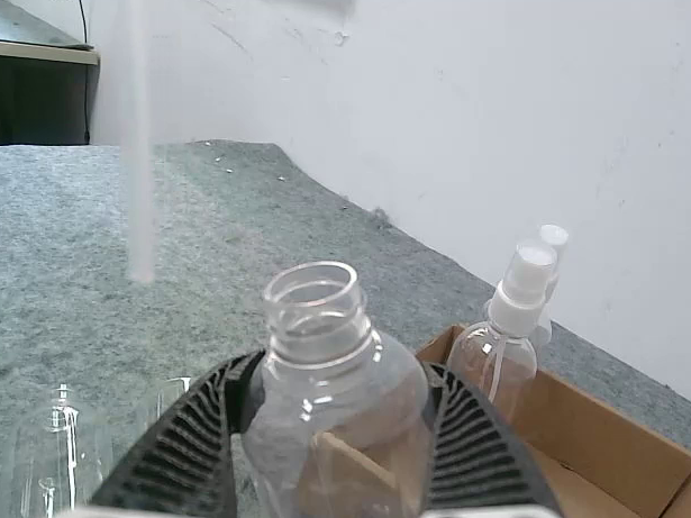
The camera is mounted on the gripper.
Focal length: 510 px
[INFO] the open bottle at (323,387) distance from the dip tube at (143,162): 0.595 metres
[INFO] the spot at pixel (137,230) range from camera: 0.472 metres
[INFO] the dip tube at (143,162) range from camera: 0.635 metres
[INFO] camera-to-open bottle at (323,387) distance: 0.114 metres
[INFO] camera-to-spot at pixel (542,300) distance: 0.230 metres
